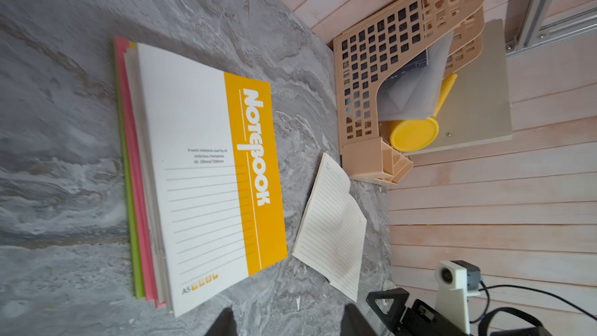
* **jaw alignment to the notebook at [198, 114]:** left by 8.3 cm, up by 5.1 cm
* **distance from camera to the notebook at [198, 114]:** 20.4 cm
